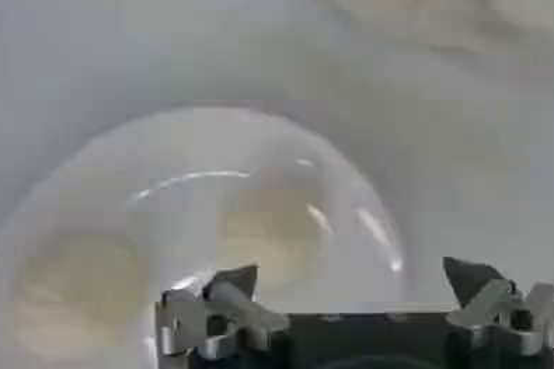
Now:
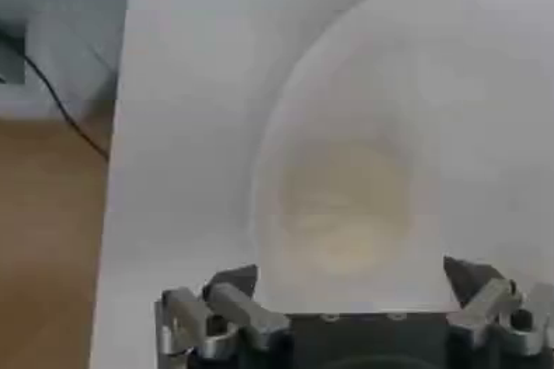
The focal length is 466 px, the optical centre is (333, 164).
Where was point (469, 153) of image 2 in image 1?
[223, 261]
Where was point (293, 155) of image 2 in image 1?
[46, 239]
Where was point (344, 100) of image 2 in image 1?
[110, 196]
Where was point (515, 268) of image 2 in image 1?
hidden
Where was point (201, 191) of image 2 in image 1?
out of view
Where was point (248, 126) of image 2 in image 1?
[11, 202]
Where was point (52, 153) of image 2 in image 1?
out of view
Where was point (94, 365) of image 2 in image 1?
out of view
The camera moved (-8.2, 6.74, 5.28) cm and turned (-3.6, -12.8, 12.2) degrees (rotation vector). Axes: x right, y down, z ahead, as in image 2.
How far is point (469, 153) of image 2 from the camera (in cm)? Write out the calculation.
In image 1: (223, 261)
Lens distortion: small
Without the rotation = (223, 261) rotated by (3.6, 12.8, -12.2) degrees = (348, 239)
Disparity in x = 348 - 469 = -121 px
Pixels from centre = 348 - 333 = 15 px
Depth = (focal length * move right - pixels from centre * move ahead) / disparity = (466 * (-8.2) - 15 * 5.28) / (-121) = (-3821.2 - 79.2) / (-121) = -3900.4 / (-121) = 32.2 cm
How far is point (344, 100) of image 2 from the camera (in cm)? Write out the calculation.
In image 1: (110, 196)
Lens distortion: small
Without the rotation = (110, 196) rotated by (3.6, 12.8, -12.2) degrees = (235, 198)
Disparity in x = 235 - 344 = -109 px
Pixels from centre = 235 - 333 = -98 px
Depth = (focal length * move right - pixels from centre * move ahead) / disparity = (466 * (-8.2) - (-98) * 5.28) / (-109) = (-3821.2 - (-517.44)) / (-109) = -3303.76 / (-109) = 30.3 cm
